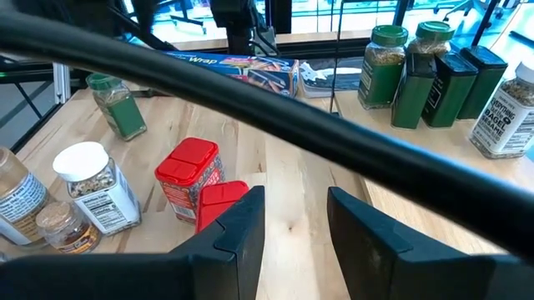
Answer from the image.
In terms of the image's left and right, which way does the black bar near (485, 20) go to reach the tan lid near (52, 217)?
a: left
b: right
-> a
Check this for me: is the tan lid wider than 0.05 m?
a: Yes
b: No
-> b
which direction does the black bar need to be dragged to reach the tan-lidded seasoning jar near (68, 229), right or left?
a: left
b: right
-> a
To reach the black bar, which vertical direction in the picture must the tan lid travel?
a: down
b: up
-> b
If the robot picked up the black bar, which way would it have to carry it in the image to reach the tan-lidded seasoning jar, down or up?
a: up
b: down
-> b
